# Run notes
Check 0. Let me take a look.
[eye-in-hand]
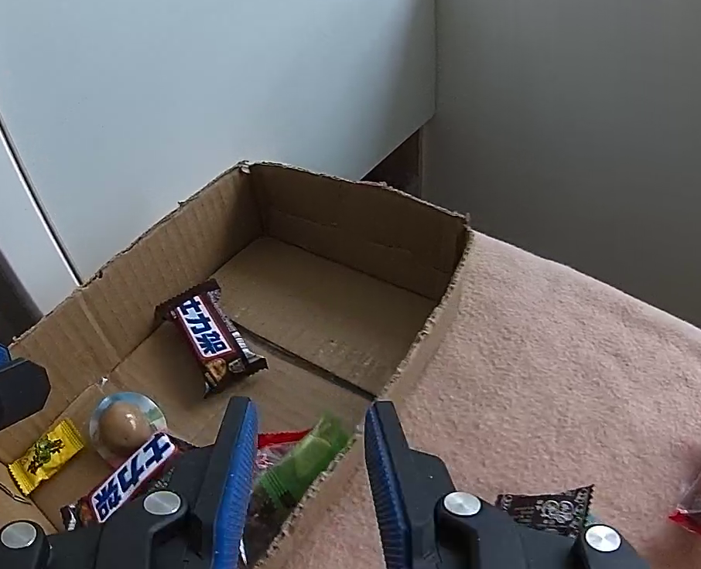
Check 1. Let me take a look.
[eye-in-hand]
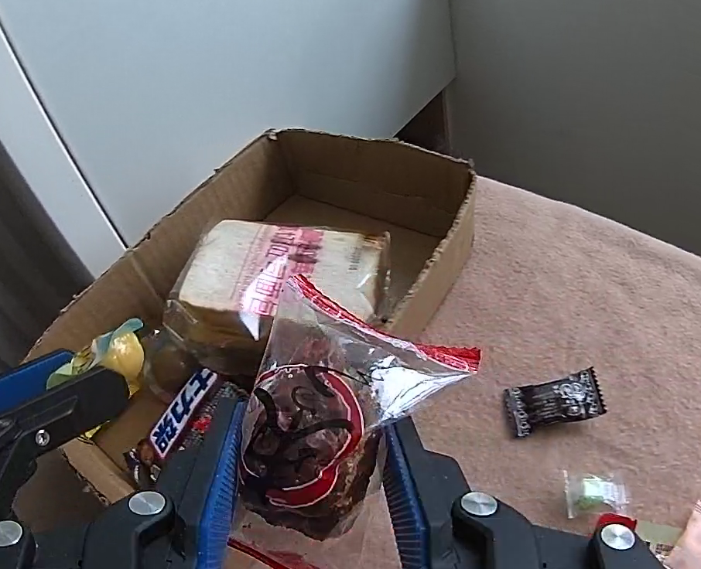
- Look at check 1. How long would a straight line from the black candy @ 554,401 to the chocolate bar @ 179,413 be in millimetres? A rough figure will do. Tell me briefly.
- Estimated: 191 mm.
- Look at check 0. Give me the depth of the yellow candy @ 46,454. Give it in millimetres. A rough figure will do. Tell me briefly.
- I'd estimate 203 mm.
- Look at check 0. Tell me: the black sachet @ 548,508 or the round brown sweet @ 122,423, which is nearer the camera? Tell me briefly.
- Should be the black sachet.
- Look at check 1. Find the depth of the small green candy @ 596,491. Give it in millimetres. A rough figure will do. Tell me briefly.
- The camera is 186 mm from the small green candy @ 596,491.
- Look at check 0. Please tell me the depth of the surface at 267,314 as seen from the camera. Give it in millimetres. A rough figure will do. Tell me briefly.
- The camera is 284 mm from the surface at 267,314.
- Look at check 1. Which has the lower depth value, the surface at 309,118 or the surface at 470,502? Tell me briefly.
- The closer one is the surface at 470,502.
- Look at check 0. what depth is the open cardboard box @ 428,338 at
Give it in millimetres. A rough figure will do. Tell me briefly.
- Close to 208 mm.
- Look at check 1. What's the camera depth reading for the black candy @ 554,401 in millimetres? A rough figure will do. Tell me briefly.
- 222 mm or so.
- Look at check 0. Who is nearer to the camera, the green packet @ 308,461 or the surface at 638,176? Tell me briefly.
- The green packet @ 308,461 is closer to the camera.
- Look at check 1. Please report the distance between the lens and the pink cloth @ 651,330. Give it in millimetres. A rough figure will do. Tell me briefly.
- The pink cloth @ 651,330 sits about 245 mm away.
